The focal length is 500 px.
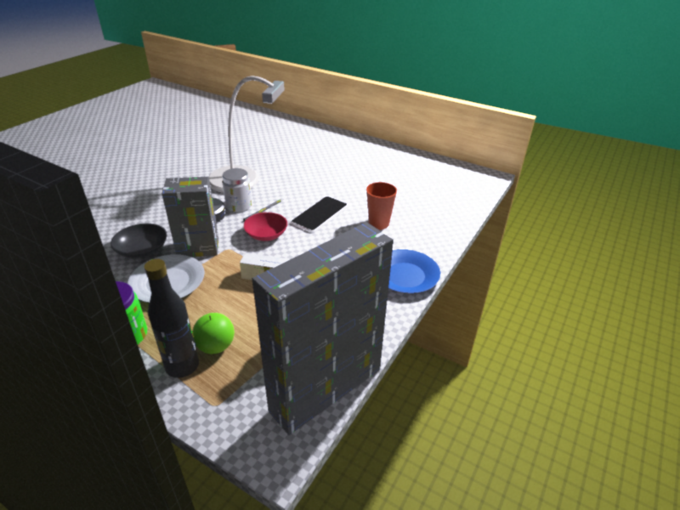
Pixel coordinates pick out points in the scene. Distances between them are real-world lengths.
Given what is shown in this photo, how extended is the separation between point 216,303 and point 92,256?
776 millimetres

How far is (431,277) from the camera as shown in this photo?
1077 millimetres

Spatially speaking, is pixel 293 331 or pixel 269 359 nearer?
pixel 293 331

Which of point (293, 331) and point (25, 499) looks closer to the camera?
point (293, 331)

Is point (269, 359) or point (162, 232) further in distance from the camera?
point (162, 232)

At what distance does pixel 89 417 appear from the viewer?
0.390 metres

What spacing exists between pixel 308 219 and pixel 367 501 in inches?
37.15

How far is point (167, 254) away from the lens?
1.142m

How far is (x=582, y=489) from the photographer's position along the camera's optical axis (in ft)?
5.307

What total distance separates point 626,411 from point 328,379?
5.169 ft

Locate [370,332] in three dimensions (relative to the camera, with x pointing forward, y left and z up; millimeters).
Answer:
(798, -49, -125)

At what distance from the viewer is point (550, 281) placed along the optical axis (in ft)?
7.972

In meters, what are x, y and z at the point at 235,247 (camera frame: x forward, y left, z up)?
(1.167, 0.245, 0.017)

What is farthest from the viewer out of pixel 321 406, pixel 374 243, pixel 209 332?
pixel 209 332

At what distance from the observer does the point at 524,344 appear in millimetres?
2105

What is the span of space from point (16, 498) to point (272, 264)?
0.820 metres

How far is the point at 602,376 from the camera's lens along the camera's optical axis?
1978 mm

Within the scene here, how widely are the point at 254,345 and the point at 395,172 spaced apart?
29.49 inches

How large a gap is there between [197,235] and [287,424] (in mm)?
510

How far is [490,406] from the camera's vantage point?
1860mm

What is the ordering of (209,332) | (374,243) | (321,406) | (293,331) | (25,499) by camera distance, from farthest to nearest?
(25,499) → (209,332) → (321,406) → (374,243) → (293,331)

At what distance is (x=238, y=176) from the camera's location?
1238mm

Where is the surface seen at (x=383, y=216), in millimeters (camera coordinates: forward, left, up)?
(1205, -106, 94)
